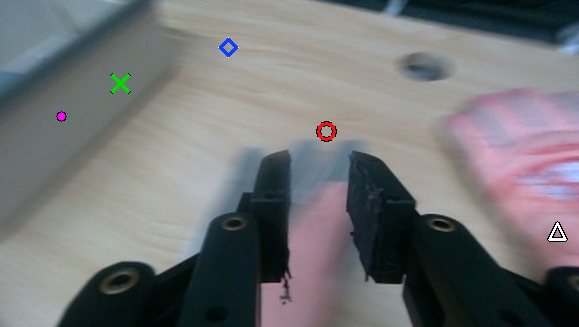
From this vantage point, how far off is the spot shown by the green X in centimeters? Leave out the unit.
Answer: 26.7
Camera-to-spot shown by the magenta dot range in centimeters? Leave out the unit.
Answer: 22.8
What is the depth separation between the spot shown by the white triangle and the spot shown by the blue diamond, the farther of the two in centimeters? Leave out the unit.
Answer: 17.9
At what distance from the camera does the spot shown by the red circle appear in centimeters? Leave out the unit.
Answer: 27.1
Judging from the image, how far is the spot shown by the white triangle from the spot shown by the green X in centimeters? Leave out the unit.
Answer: 33.9
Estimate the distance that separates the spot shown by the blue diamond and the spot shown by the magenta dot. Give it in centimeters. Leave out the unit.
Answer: 19.0
